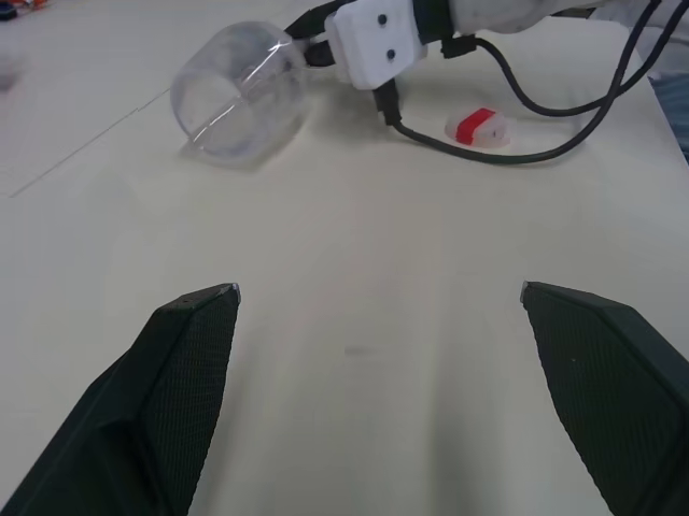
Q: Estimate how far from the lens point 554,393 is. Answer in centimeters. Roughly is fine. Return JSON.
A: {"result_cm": 9}
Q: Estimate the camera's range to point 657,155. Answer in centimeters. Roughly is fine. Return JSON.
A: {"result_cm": 29}
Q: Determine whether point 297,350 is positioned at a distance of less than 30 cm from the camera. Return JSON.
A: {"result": true}
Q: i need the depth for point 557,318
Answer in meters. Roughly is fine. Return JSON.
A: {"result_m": 0.09}
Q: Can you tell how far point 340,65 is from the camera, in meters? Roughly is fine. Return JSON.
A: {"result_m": 0.25}
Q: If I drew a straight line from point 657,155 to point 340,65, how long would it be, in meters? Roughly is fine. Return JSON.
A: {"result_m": 0.23}
